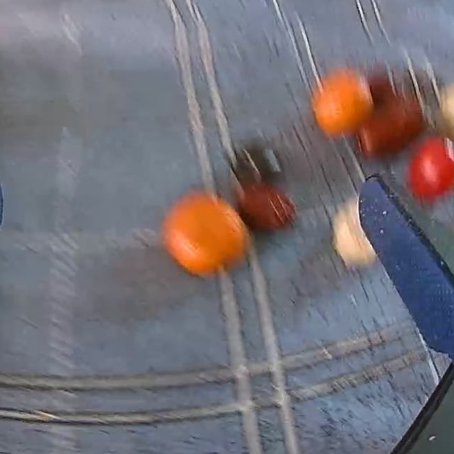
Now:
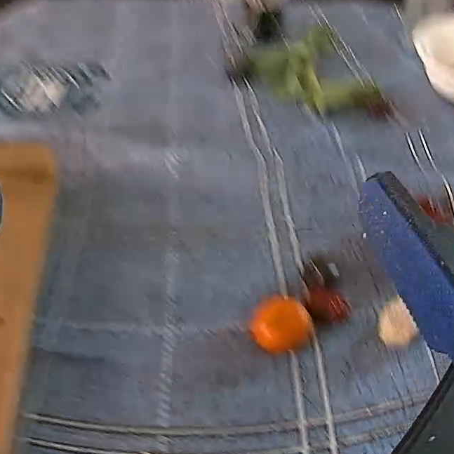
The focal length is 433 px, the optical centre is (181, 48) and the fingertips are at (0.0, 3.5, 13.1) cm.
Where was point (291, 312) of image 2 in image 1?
[220, 220]
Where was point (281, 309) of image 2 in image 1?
[207, 215]
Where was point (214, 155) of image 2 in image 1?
[126, 23]
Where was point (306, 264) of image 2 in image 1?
[237, 152]
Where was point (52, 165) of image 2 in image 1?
out of view
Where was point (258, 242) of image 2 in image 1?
[177, 124]
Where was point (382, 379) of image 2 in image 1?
[342, 308]
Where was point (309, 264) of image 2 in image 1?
[241, 153]
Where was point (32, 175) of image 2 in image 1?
out of view
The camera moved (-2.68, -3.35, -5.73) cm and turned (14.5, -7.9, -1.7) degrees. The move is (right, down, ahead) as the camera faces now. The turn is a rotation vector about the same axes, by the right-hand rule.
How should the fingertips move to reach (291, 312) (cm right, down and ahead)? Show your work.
In image 1: (220, 220)
Lens distortion: too large to triangulate
Depth by eye ≈ 20.0 cm
Right of the camera ≈ 6.1 cm
Down from the camera ≈ 14.5 cm
Offset = (right, down, depth) − fingertips = (6.1, 14.5, 20.0) − (0.0, 3.5, 13.1) = (6.1, 11.0, 6.9) cm
Would closing now pinch that exact spot? no
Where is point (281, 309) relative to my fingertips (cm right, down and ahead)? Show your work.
In image 1: (207, 215)
Lens distortion: too large to triangulate
Depth by eye ≈ 20.2 cm
Right of the camera ≈ 5.5 cm
Down from the camera ≈ 14.3 cm
Offset = (right, down, depth) − fingertips = (5.5, 14.3, 20.2) − (0.0, 3.5, 13.1) = (5.5, 10.8, 7.1) cm
Would closing now pinch that exact spot? no
